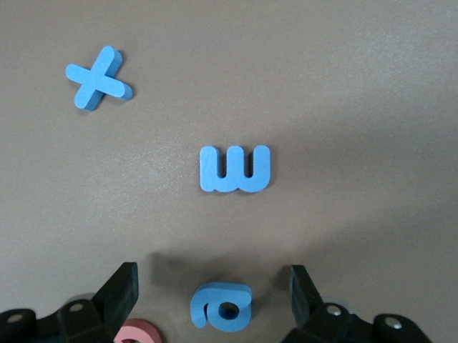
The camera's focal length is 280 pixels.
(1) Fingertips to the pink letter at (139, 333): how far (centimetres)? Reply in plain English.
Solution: Distance from the claw tips to the pink letter at (139, 333) is estimated at 5.1 centimetres.
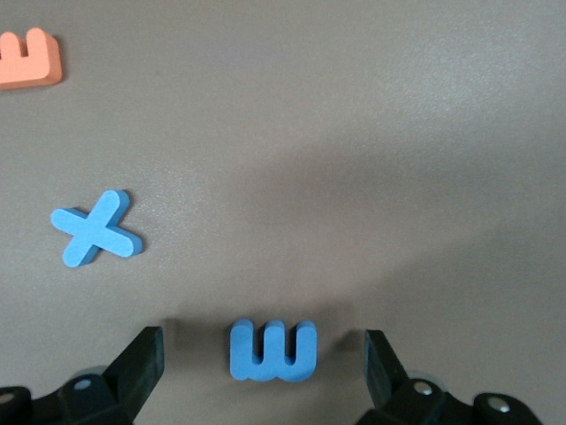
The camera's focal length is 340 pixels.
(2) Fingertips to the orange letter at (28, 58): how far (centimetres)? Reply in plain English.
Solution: Distance from the claw tips to the orange letter at (28, 58) is estimated at 16.0 centimetres.
